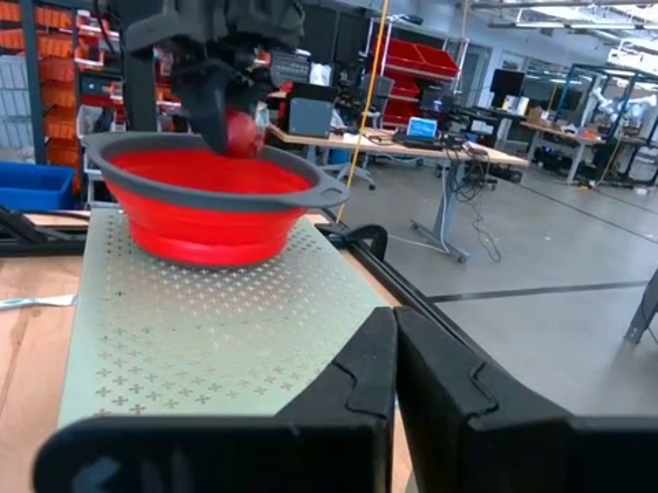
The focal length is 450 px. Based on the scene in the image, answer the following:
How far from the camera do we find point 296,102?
2309 mm

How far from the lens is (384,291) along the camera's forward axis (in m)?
0.72

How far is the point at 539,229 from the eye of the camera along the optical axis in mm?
4210

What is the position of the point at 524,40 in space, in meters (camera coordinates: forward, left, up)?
(5.392, -2.470, 2.608)

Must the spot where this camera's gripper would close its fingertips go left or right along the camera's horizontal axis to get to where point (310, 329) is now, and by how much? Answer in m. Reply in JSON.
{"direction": "left", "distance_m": 0.028}

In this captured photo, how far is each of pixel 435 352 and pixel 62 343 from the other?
1.723 feet

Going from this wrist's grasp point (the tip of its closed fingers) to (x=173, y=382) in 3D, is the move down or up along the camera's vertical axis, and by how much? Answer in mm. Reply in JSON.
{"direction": "down", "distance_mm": 58}

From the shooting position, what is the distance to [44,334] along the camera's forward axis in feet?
1.63

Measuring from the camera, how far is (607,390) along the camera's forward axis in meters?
2.01

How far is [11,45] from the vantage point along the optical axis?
2.27 m

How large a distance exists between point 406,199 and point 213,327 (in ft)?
13.94

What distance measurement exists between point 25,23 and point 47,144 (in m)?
0.60

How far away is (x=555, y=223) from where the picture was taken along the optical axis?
4452 mm

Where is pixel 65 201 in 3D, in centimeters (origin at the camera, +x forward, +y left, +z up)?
(216.2, 128.0, 21.6)

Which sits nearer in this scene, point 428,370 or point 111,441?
point 111,441

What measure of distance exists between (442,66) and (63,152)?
420.0 centimetres

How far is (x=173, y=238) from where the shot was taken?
352 mm

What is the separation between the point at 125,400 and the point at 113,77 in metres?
2.26

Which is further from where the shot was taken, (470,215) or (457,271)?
(470,215)

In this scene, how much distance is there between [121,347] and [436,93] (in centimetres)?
536.8

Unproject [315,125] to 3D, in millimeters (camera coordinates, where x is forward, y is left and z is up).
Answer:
(2390, 68, 660)

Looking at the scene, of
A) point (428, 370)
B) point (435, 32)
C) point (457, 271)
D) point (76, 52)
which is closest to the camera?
point (428, 370)

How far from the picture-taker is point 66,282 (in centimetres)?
59.6

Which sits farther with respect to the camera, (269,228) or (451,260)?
(451,260)

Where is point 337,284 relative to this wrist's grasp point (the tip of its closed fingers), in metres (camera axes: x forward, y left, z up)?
(0.280, 0.007, -0.014)

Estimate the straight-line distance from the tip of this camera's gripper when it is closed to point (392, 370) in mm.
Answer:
38

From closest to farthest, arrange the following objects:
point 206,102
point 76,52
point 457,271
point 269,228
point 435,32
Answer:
point 269,228, point 206,102, point 76,52, point 457,271, point 435,32
